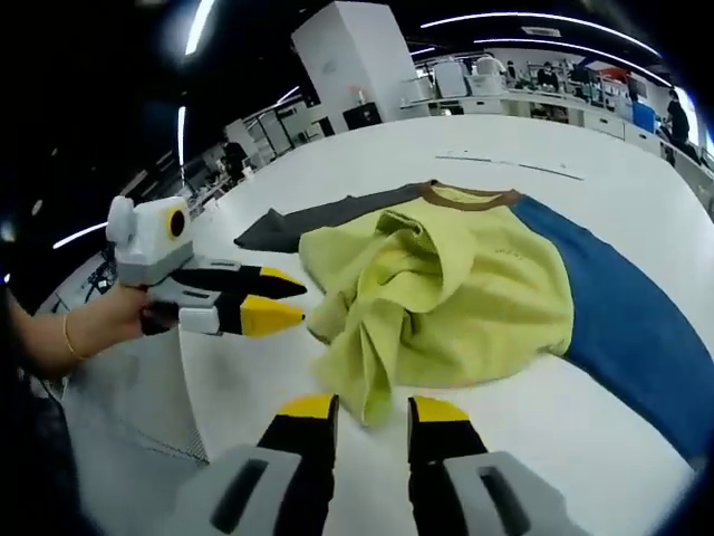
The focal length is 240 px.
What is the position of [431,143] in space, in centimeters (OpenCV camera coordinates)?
(15.4, -34.8, 48.8)

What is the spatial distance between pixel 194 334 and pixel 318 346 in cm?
24.1

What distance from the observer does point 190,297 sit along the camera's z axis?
0.442 ft

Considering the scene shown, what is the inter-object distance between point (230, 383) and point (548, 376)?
0.274 metres

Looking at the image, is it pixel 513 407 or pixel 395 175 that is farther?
pixel 395 175

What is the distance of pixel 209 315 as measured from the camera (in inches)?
5.07

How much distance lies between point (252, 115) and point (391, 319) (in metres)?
6.291

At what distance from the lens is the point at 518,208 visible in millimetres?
220

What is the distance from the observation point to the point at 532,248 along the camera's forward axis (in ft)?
0.553

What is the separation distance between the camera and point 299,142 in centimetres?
454.6

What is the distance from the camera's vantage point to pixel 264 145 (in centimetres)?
455.6

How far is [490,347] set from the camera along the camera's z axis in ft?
0.431

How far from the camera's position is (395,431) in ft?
0.411

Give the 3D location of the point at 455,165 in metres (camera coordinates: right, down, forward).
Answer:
(0.154, -0.210, 0.356)

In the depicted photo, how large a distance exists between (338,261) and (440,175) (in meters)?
0.243

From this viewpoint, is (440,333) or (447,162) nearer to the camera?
(440,333)

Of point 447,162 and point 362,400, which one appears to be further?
point 447,162
